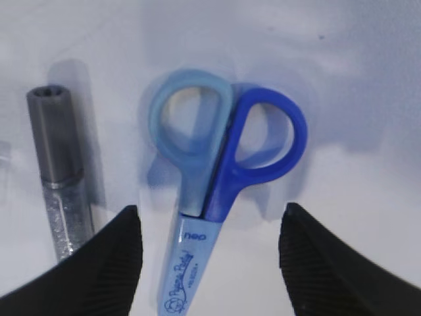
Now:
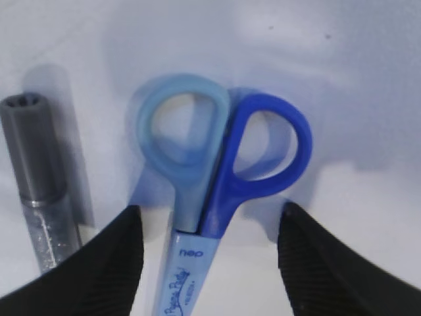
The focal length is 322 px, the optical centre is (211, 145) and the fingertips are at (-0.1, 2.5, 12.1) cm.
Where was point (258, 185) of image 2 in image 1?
[258, 173]
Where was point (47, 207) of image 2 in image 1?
[64, 189]
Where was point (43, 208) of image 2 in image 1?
[61, 190]
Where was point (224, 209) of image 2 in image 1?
[226, 195]
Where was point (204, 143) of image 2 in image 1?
[209, 133]
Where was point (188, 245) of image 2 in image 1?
[192, 228]
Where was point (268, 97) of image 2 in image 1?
[267, 91]
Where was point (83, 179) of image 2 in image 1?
[97, 165]
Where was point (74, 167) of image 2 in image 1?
[90, 154]
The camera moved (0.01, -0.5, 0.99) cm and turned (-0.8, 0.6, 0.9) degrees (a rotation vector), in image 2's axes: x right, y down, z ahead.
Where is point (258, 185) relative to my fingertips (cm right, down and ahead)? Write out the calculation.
Match in image 1: (258, 173)
Lens distortion: small
Corrected for the turn = (258, 173) rotated by (0.8, -0.6, -0.9) degrees = (255, 168)
Shift in y = 168 − 185 = -17 px
Pixels from centre = 168 − 145 = 23 px
Depth = (focal length × move down − pixels from centre × move ahead) ÷ shift = (322 × (-0.5) − 23 × 0.99) ÷ (-17) = (-161 − 22.77) ÷ (-17) = -183.77 ÷ (-17) = 10.8 cm
Right of the camera = (x − centre x) × depth ÷ focal length = (258 − 211) × 10.8 ÷ 322 = 1.6 cm
Down from the camera = (y − centre y) × depth ÷ focal length = (185 − 145) × 10.8 ÷ 322 = 1.3 cm
Offset = (right, down, depth) − fingertips = (1.6, 1.3, 10.8) − (-0.1, 2.5, 12.1) = (1.7, -1.2, -1.3) cm
Between the fingers? maybe
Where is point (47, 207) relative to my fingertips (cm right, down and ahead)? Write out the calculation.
Match in image 1: (64, 189)
Lens distortion: small
Corrected for the turn = (64, 189) rotated by (0.8, -0.6, -0.9) degrees = (61, 187)
Shift in y = 187 − 207 = -20 px
Pixels from centre = 187 − 145 = 42 px
Depth = (focal length × move down − pixels from centre × move ahead) ÷ shift = (322 × (-0.5) − 42 × 0.99) ÷ (-20) = (-161 − 41.58) ÷ (-20) = -202.58 ÷ (-20) = 10.1 cm
Right of the camera = (x − centre x) × depth ÷ focal length = (47 − 211) × 10.1 ÷ 322 = -5.1 cm
Down from the camera = (y − centre y) × depth ÷ focal length = (207 − 145) × 10.1 ÷ 322 = 1.9 cm
Offset = (right, down, depth) − fingertips = (-5.1, 1.9, 10.1) − (-0.1, 2.5, 12.1) = (-5.0, -0.6, -2.0) cm
Between the fingers? no
